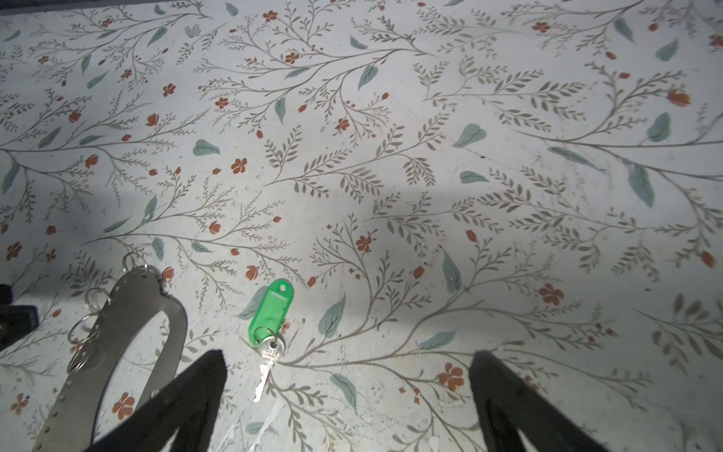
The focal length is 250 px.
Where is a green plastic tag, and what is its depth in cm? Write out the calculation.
Pixel: (277, 300)
Endpoints: (258, 307), (283, 319)
Size in the image = √((283 - 258)² + (319 - 307)²) = 28 px
Physical size ≈ 2.2 cm
Depth = focal length × physical size / size in the image = 250 × 2.2 / 28 = 19.6 cm
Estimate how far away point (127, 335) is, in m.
0.207
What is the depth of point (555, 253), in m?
0.190
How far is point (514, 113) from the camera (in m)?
0.230
